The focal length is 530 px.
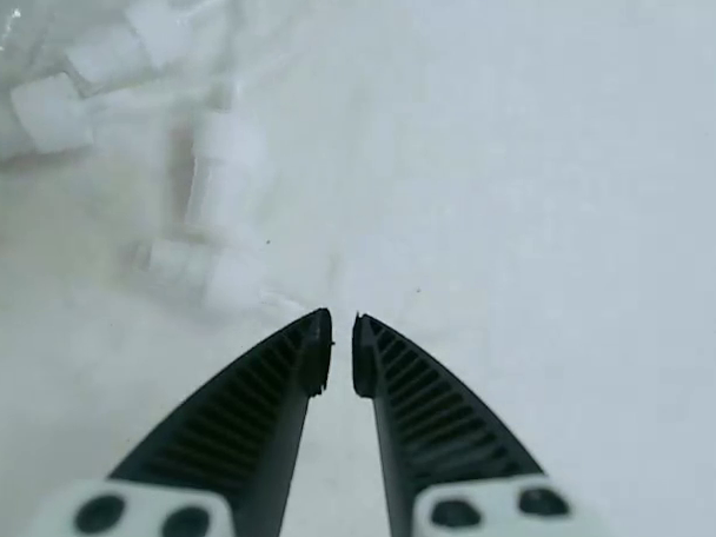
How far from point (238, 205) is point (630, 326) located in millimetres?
196

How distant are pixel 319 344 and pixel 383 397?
0.03m

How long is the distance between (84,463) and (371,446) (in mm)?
107

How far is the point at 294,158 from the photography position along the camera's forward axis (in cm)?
21.5

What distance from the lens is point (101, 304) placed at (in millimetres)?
194

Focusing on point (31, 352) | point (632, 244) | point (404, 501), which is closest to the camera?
point (404, 501)

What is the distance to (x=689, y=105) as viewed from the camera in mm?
280

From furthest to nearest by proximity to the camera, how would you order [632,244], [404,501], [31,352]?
[632,244] > [31,352] > [404,501]

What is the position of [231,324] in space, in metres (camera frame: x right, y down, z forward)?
(-0.049, 0.021, 0.204)

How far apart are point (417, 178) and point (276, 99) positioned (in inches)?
2.67

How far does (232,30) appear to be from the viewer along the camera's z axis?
0.21 meters

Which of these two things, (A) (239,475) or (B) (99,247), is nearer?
(A) (239,475)

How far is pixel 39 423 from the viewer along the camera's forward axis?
7.34 inches

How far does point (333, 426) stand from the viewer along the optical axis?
216 millimetres

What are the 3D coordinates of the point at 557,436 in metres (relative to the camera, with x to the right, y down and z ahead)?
(0.093, 0.079, 0.248)

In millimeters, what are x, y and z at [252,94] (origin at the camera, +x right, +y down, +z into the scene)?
(-42, -69, 211)

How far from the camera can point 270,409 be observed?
102 mm

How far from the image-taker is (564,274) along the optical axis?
252mm

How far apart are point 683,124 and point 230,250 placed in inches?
9.48

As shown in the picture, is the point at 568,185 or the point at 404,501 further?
the point at 568,185

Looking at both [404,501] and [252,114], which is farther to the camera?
[252,114]

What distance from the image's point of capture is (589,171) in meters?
0.26

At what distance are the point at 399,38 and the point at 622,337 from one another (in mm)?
177
